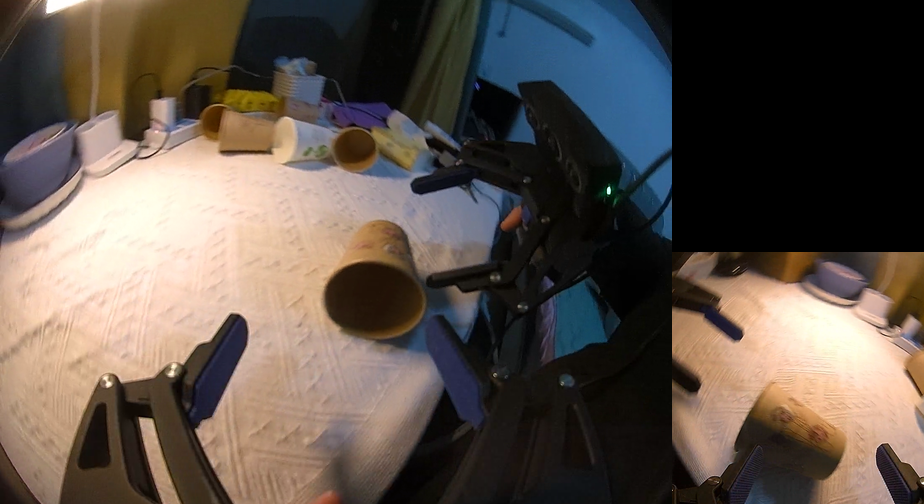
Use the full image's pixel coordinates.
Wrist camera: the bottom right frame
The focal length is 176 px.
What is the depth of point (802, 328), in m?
0.32
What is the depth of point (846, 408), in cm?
24.1
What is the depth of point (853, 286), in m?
0.40
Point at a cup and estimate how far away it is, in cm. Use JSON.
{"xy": [793, 433], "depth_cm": 12.8}
